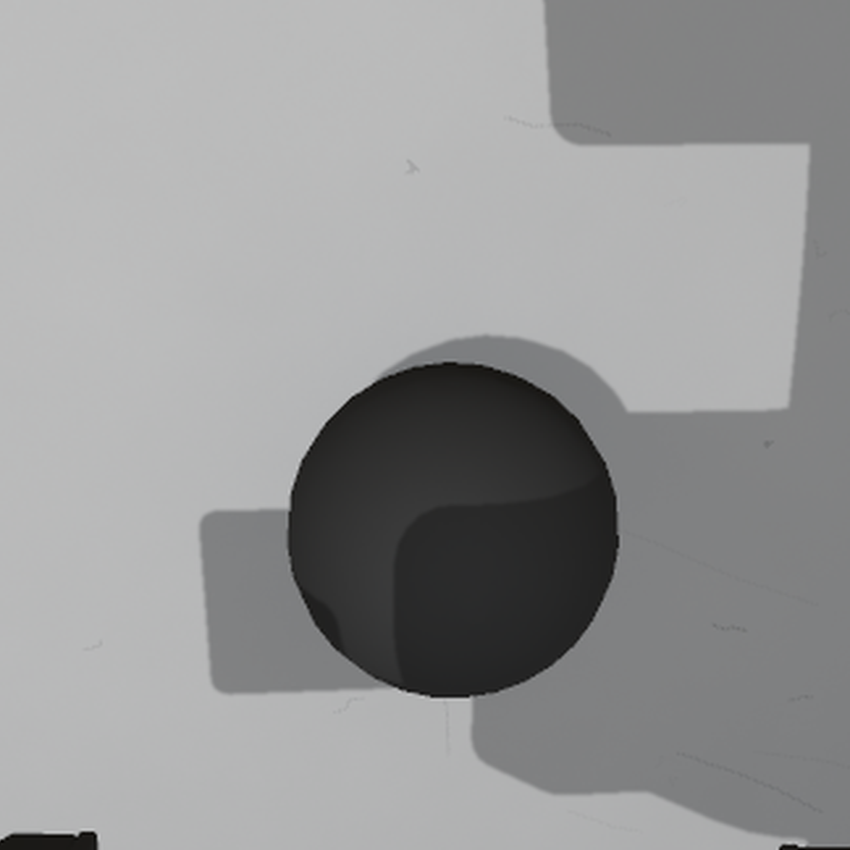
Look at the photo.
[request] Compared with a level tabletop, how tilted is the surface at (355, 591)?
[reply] 38°
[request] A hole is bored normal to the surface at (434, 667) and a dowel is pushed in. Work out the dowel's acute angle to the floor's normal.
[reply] 26°
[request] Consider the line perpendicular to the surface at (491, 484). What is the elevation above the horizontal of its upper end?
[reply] 51°
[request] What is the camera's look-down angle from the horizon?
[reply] 67°
